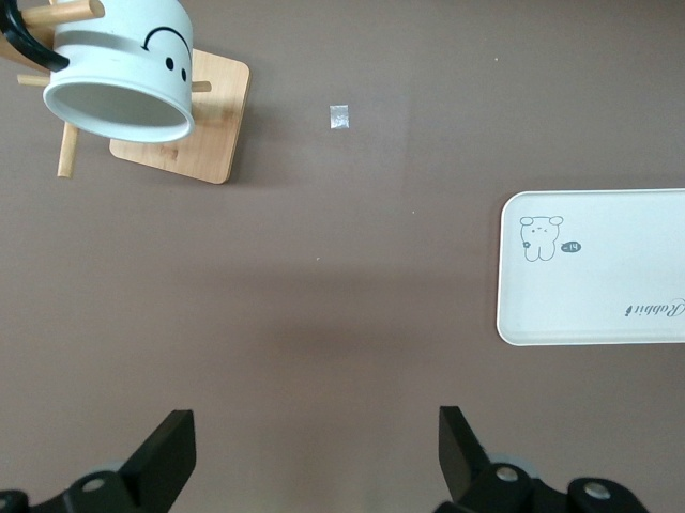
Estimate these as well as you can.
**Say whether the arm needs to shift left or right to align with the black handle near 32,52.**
left

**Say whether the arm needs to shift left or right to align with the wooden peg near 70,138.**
left

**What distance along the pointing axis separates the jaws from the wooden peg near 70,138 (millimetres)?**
approx. 169 millimetres

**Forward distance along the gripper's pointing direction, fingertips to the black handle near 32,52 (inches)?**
approx. 3.9 inches

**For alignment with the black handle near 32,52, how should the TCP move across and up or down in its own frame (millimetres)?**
left: 177 millimetres and up: 179 millimetres

